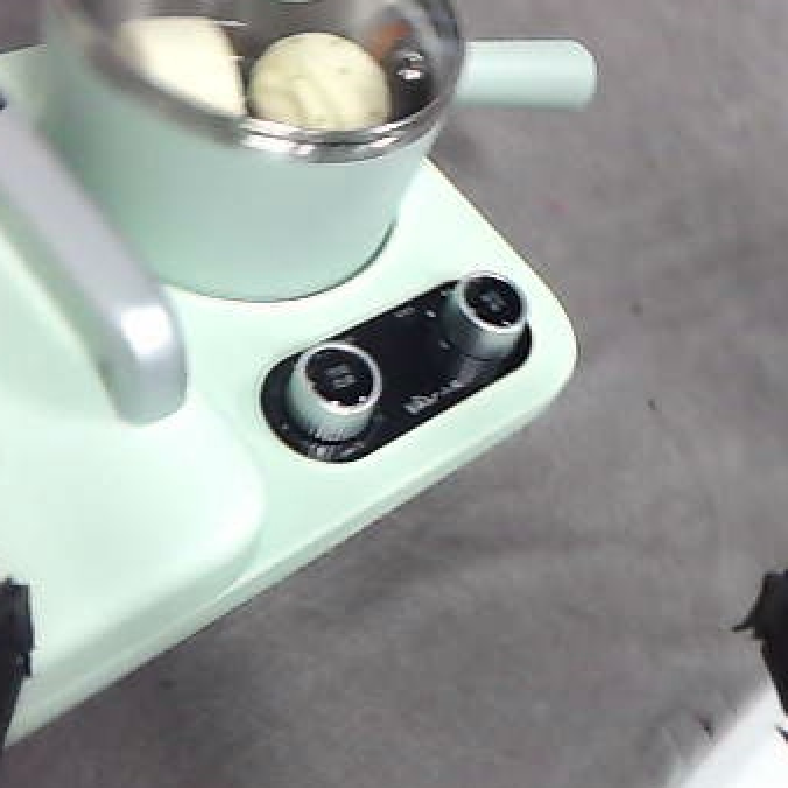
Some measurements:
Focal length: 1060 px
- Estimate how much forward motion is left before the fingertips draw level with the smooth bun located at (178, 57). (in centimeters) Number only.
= 29.2
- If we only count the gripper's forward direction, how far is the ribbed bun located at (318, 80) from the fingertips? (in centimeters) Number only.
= 29.2
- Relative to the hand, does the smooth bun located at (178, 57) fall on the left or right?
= left
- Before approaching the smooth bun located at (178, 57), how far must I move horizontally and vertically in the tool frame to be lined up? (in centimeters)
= left: 8.1, up: 3.8
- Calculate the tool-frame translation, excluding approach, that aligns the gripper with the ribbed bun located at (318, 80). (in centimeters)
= left: 3.1, up: 3.0
